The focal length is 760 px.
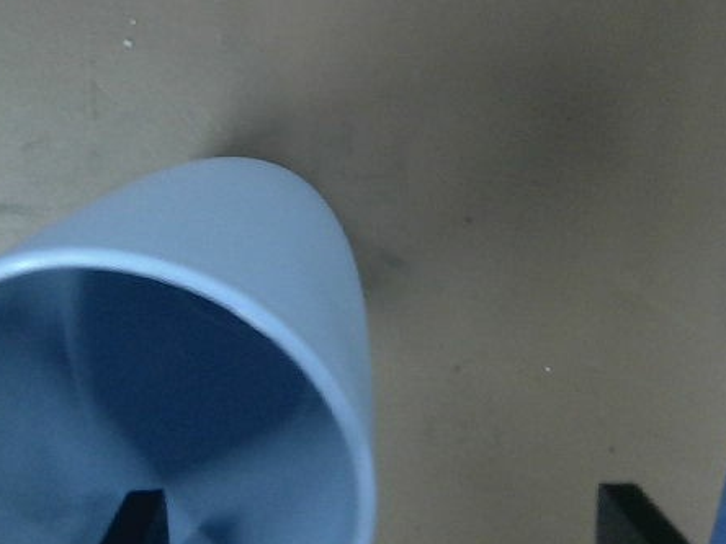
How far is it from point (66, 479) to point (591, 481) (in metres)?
0.151

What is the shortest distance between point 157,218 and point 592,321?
0.140 meters

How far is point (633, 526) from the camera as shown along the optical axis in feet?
0.436

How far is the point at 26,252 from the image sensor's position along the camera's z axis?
130mm

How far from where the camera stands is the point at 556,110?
0.641 feet

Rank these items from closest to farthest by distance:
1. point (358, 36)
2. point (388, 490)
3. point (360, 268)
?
point (358, 36), point (360, 268), point (388, 490)

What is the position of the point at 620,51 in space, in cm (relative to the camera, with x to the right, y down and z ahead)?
(6.4, -5.5, 19.0)

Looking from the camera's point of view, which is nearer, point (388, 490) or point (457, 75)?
point (457, 75)

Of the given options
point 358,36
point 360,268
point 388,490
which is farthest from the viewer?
point 388,490

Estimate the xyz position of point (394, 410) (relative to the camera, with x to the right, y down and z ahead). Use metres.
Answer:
(0.009, 0.041, 0.226)

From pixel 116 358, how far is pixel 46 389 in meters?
0.027

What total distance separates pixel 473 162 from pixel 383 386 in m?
0.070

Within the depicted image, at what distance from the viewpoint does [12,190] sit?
0.679 ft

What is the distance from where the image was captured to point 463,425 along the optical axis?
0.744ft

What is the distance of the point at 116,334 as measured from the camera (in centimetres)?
18.9

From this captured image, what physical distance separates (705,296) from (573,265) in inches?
1.44

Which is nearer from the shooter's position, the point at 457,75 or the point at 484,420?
the point at 457,75

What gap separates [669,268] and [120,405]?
14.6cm

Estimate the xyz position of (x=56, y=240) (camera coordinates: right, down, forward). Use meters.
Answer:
(-0.049, -0.005, 0.119)

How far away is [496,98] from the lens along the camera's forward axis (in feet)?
0.639

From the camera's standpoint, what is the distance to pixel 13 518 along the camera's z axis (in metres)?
0.138

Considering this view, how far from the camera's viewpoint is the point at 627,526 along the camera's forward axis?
136mm

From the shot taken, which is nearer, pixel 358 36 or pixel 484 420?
pixel 358 36
